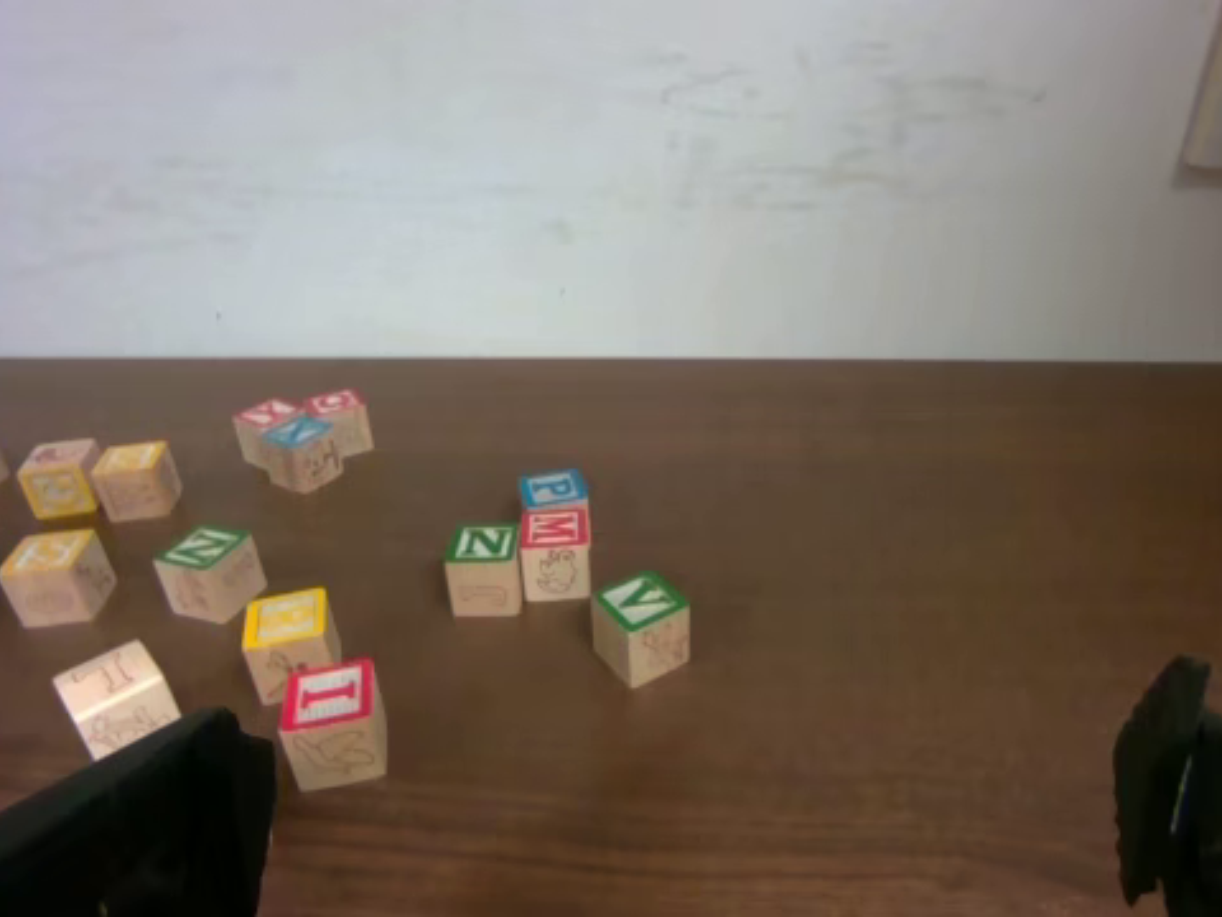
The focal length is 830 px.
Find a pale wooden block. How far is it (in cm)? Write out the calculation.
Pixel: (334, 722)
Edges: (321, 672), (343, 782)
Span in the image = sqrt((343 - 321)^2 + (782 - 672)^2) = 112 px
Real span ≈ 3.9 cm
Distance from the camera = focal length * real span / span in the image = 830 * 3.9 / 112 = 28.9 cm
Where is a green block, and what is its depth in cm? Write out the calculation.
Pixel: (487, 543)
Edges: (451, 543), (518, 543)
Span in the image = 518 - 451 = 67 px
Real span ≈ 3.0 cm
Distance from the camera = focal length * real span / span in the image = 830 * 3.0 / 67 = 37.2 cm
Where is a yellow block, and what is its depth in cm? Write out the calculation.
Pixel: (283, 615)
Edges: (246, 626), (326, 609)
Span in the image = sqrt((326 - 246)^2 + (626 - 609)^2) = 82 px
Real span ≈ 3.1 cm
Distance from the camera = focal length * real span / span in the image = 830 * 3.1 / 82 = 31.4 cm
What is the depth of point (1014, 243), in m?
0.59
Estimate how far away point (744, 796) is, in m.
0.29
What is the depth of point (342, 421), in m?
0.49
